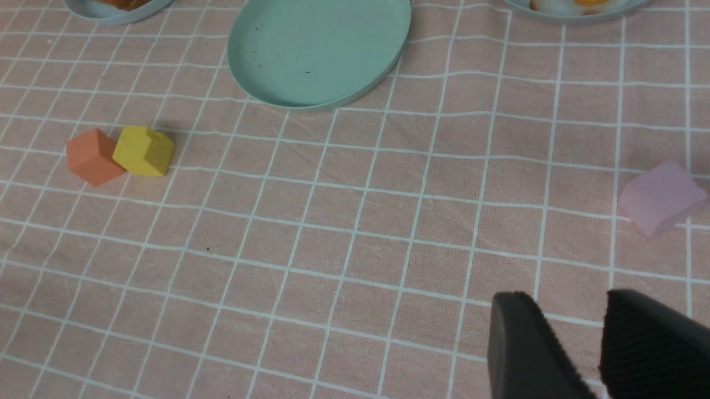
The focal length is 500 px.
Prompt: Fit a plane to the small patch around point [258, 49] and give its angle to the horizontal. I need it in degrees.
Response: 3°

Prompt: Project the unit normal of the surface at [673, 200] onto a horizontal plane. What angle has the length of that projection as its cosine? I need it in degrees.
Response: 88°

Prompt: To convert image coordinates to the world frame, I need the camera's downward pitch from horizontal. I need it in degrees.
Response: 60°

